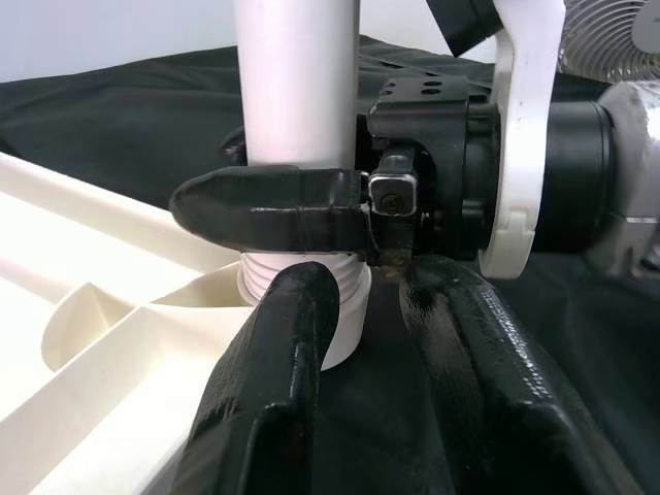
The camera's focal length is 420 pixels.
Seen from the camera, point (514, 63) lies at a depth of 98 mm.
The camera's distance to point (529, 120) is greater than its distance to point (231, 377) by 37 mm.
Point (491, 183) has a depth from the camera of 109 mm.
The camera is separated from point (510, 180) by 103 mm.
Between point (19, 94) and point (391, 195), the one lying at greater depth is point (19, 94).
